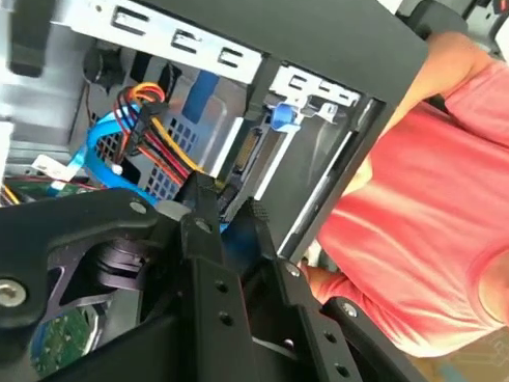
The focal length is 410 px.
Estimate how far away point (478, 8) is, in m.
2.238
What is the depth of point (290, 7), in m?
0.146
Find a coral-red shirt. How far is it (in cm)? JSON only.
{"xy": [414, 239], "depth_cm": 70.9}
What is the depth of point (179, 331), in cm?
8.2
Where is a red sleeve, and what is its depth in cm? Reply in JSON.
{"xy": [489, 104], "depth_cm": 63.0}
